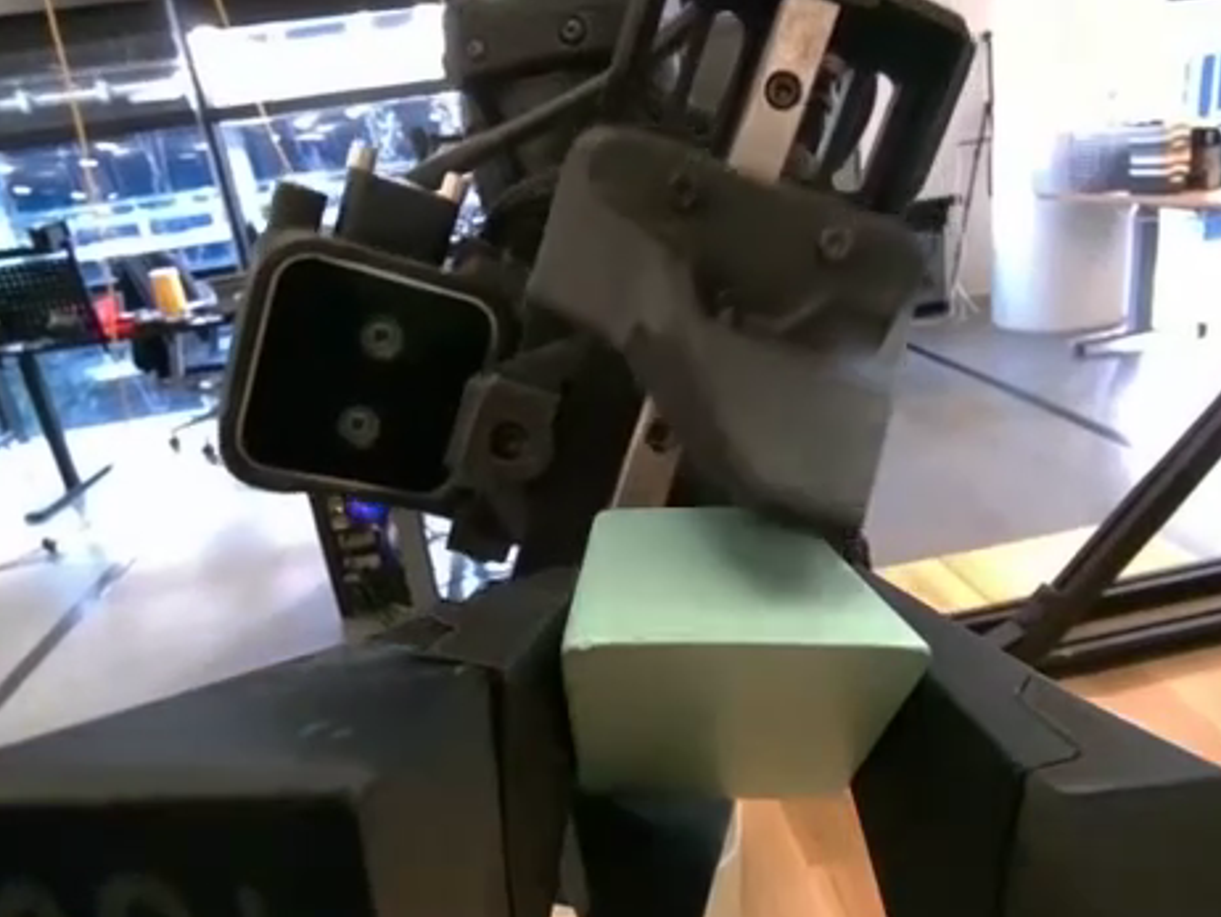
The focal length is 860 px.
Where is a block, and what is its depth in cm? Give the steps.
Location: (743, 654)
Opposite edges: (564, 652), (926, 652)
Apparent size = 926 − 564 = 362 px
True size ≈ 3.3 cm
Distance from the camera = focal length × true size / apparent size = 860 × 3.3 / 362 = 7.8 cm
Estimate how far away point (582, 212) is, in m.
0.13
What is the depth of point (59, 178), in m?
3.88
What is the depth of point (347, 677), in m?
0.06
